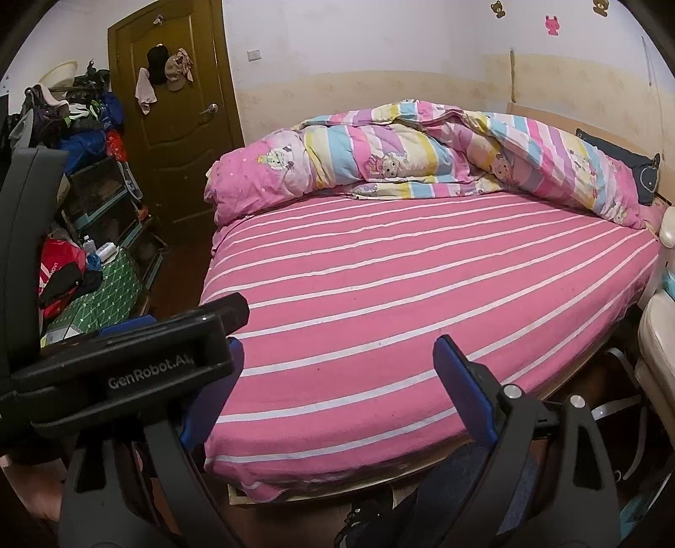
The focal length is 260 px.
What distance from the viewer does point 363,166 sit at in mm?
734

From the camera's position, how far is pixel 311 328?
1.265 feet

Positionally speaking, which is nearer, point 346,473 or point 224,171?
point 346,473

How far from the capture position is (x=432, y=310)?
387mm

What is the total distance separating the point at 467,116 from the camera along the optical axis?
2.098 ft

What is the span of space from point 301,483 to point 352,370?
7.97 inches

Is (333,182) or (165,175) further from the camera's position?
(165,175)

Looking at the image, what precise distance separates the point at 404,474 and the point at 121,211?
1.87m

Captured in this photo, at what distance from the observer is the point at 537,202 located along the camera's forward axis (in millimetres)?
684

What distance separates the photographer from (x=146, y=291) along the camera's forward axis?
43.92 inches

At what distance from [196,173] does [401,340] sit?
5.912 feet

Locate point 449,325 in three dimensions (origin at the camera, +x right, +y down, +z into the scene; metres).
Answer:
(0.166, 0.082, 0.359)

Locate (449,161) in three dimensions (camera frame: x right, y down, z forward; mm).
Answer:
(356, -353, 731)

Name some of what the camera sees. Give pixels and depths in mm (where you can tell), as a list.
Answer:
- dark pillow (635,167)
- brown door (177,110): 1240 mm
- green patterned cloth (105,291)
- rumpled quilt (421,156): 725 mm

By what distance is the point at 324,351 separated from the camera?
352mm

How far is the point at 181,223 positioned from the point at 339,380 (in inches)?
75.41

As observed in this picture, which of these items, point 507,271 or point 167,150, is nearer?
point 507,271

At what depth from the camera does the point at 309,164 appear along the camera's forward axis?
74.3 centimetres
